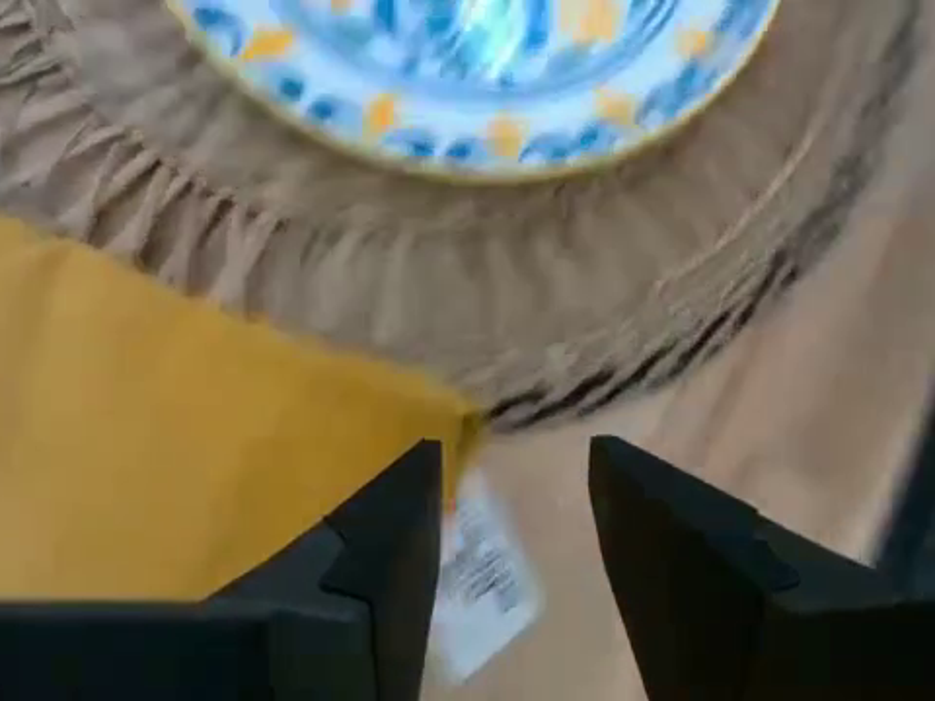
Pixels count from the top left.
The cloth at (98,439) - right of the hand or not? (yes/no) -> no
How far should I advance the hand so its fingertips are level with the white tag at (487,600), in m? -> 0.053 metres
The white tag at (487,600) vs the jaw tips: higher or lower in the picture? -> lower
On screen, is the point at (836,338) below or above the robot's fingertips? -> above
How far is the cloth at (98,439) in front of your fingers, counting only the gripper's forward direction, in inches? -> 1.8 inches
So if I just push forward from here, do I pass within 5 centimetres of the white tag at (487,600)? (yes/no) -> no
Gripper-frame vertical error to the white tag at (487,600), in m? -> 0.075 metres down
